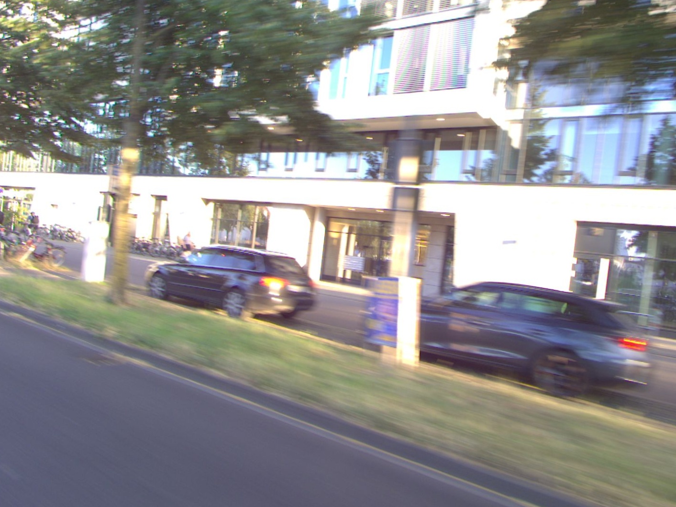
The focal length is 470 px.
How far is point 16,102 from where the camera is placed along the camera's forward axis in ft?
51.1

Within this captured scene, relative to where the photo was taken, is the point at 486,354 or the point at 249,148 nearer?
the point at 486,354

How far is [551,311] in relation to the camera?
653 cm

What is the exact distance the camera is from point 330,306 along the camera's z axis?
14314 millimetres

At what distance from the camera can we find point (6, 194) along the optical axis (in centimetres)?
4395

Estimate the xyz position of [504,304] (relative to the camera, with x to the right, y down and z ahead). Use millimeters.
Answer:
(2542, 756, 7001)

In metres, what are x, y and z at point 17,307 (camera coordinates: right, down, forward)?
(-5.21, 0.87, 8.16)

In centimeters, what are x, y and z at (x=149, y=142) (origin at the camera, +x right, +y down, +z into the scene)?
(-442, -251, 1169)

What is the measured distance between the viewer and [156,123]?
1035 cm

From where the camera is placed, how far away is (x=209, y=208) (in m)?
29.2

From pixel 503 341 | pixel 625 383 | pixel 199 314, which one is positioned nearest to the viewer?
pixel 625 383

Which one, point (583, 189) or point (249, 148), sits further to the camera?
point (583, 189)

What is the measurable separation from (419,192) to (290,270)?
414 cm

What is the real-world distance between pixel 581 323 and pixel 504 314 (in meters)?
1.07

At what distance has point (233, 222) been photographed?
3096 centimetres

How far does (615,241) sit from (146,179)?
27.5 m

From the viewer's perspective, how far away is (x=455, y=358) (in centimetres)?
716

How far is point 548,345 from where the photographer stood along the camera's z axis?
630 cm

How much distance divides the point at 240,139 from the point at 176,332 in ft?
13.2

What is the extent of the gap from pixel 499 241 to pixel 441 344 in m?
11.7

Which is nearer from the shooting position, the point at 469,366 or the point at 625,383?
the point at 625,383

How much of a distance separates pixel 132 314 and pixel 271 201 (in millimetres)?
17555

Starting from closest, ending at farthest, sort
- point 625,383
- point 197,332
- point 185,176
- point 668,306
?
1. point 625,383
2. point 197,332
3. point 668,306
4. point 185,176
